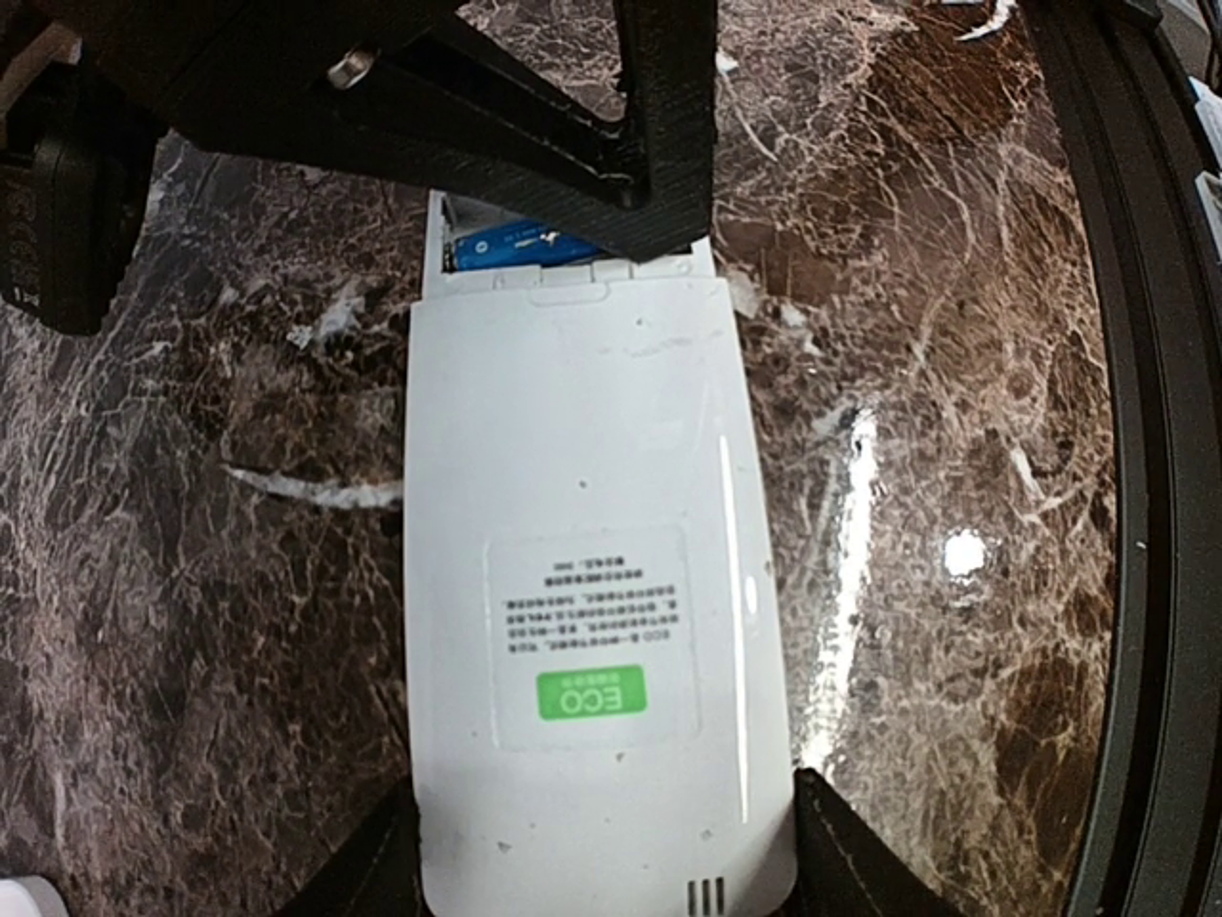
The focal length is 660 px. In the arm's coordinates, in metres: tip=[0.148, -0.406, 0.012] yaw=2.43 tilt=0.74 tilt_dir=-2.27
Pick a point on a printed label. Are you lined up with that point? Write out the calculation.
Printed label: pixel (589, 640)
Going straight down, the gripper lands at: (610, 807)
Offset right in the picture ≈ -0.003 m
Offset up in the picture ≈ 0.026 m
Picture right, in the arm's axes = (cos(yaw), sin(yaw)) = (cos(2.43), sin(2.43)) = (-0.757, 0.653)
Picture up, in the arm's axes = (-sin(yaw), cos(yaw)) = (-0.653, -0.757)
Move = offset right * picture right + offset up * picture up = -0.003 * (-0.757, 0.653) + 0.026 * (-0.653, -0.757) = (-0.015, -0.022) m
New position = tip + move = (0.148, -0.406) + (-0.015, -0.022) = (0.133, -0.428) m
Distance to move = sqrt((-0.015)^2 + (-0.022)^2) = 0.027 m
Lined up (within 0.02 m)? 0.027 >= 0.02, so no
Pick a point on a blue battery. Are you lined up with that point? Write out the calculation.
Blue battery: pixel (512, 241)
Going straight down, the gripper lands at: (610, 807)
Offset right in the picture ≈ -0.016 m
Offset up in the picture ≈ 0.095 m
Picture right, in the arm's axes = (cos(yaw), sin(yaw)) = (cos(2.43), sin(2.43)) = (-0.757, 0.653)
Picture up, in the arm's axes = (-sin(yaw), cos(yaw)) = (-0.653, -0.757)
Move = offset right * picture right + offset up * picture up = -0.016 * (-0.757, 0.653) + 0.095 * (-0.653, -0.757) = (-0.050, -0.082) m
New position = tip + move = (0.148, -0.406) + (-0.050, -0.082) = (0.098, -0.488) m
Distance to move = sqrt((-0.050)^2 + (-0.082)^2) = 0.096 m
Lined up (within 0.02 m)? 0.096 >= 0.02, so no
